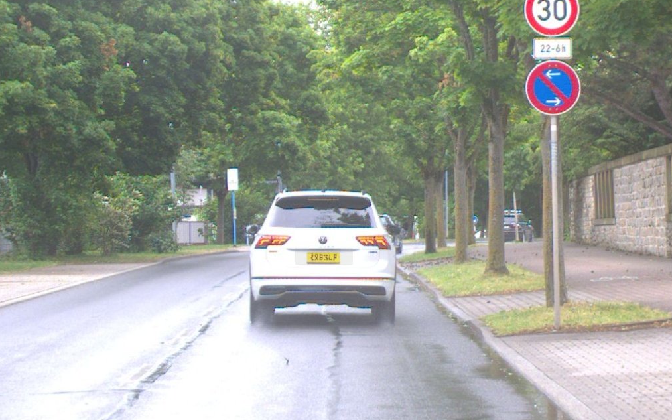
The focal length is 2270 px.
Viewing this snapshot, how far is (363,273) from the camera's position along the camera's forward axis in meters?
27.1

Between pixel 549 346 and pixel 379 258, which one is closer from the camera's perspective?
pixel 549 346

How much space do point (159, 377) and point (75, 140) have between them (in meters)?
35.4

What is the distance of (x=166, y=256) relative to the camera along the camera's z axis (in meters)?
59.8

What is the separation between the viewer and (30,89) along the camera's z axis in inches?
1985

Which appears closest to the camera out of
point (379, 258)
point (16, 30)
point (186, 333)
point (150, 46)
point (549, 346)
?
point (549, 346)

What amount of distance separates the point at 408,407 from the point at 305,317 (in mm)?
11599

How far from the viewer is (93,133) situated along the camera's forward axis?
172ft

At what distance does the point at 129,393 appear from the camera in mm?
17411

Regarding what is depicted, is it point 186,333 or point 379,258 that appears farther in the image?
point 379,258

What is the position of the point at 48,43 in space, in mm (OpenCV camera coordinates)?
(-6396, -3683, 50704)

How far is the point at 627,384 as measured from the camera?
1799 cm

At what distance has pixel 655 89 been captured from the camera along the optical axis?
212ft

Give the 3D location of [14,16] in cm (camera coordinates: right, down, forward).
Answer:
(-713, -427, 5050)

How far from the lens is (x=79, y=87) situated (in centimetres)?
5180

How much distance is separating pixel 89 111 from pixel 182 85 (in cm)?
1148

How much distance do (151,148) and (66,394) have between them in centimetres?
4795

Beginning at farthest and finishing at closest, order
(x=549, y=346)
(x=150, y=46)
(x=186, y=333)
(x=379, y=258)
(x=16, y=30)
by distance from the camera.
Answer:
(x=150, y=46), (x=16, y=30), (x=379, y=258), (x=186, y=333), (x=549, y=346)

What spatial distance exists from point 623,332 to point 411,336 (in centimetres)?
235

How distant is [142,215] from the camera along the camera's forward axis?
68.9m

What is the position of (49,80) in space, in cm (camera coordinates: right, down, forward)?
(-633, -284, 5028)

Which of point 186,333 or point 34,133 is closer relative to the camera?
point 186,333

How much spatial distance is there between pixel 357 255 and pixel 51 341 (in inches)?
187
